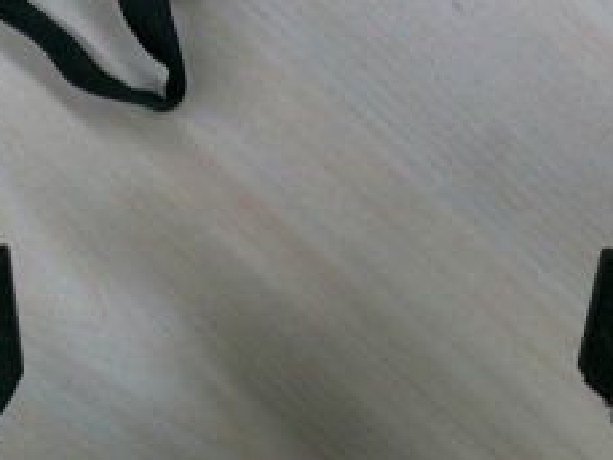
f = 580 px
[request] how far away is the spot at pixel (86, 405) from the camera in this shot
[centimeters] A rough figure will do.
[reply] 13 centimeters
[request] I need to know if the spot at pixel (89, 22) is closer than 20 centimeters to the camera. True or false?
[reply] true
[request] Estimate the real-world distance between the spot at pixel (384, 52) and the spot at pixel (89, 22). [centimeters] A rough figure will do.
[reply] 7 centimeters
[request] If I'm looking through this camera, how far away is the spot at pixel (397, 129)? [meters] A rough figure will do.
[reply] 0.13 meters
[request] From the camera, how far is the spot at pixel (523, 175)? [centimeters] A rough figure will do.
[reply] 14 centimeters
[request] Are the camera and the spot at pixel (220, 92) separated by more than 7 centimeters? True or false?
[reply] true
